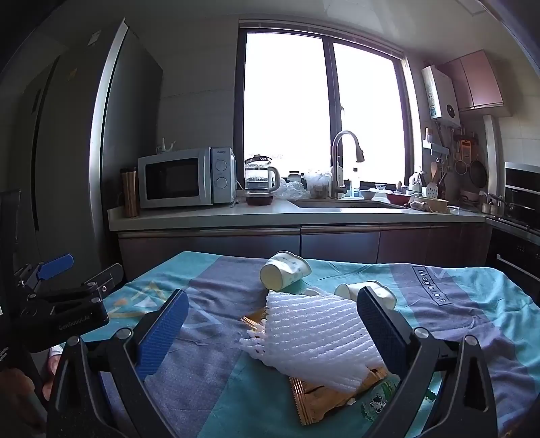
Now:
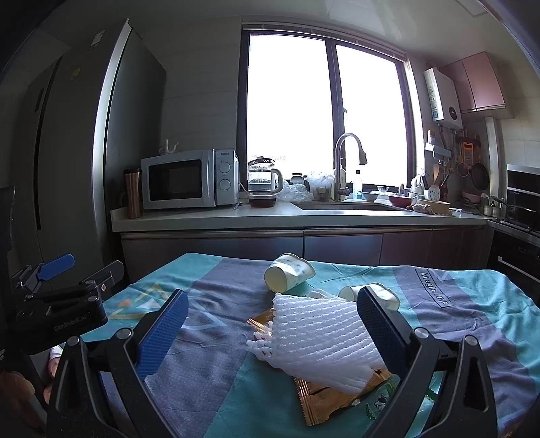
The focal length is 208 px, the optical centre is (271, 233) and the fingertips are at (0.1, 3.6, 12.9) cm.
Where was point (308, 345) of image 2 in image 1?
[301, 343]
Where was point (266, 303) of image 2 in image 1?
[261, 301]
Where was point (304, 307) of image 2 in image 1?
[297, 305]
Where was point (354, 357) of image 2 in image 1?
[349, 356]
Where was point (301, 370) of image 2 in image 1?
[294, 369]
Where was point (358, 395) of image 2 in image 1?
[353, 394]
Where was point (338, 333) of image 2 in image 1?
[332, 331]
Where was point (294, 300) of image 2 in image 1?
[287, 298]
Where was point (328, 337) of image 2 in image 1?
[322, 335]
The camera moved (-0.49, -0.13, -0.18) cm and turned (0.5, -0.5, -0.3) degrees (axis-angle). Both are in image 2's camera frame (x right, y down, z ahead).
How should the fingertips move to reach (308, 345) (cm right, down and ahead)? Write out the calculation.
Same point in image 1: (301, 343)
Lens distortion: too large to triangulate
Depth ≈ 14.9 cm
Right of the camera ≈ 3.0 cm
Down from the camera ≈ 9.1 cm
From the fingertips = (right, down, depth) - fingertips = (3.0, 9.1, 14.9) - (0.1, 3.6, 12.9) = (2.9, 5.5, 2.0) cm
Between the fingers? no
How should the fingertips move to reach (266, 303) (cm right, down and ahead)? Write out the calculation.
Same point in image 1: (261, 301)
Lens distortion: small
Corrected for the turn = (261, 301) rotated by (-0.5, 0.5, 0.3) degrees = (262, 303)
Shift in x = 262 - 266 = -4 px, too small to triangulate
Depth ≈ 34.0 cm
Right of the camera ≈ -1.0 cm
Down from the camera ≈ 12.0 cm
From the fingertips = (right, down, depth) - fingertips = (-1.0, 12.0, 34.0) - (0.1, 3.6, 12.9) = (-1.1, 8.4, 21.1) cm
Between the fingers? no
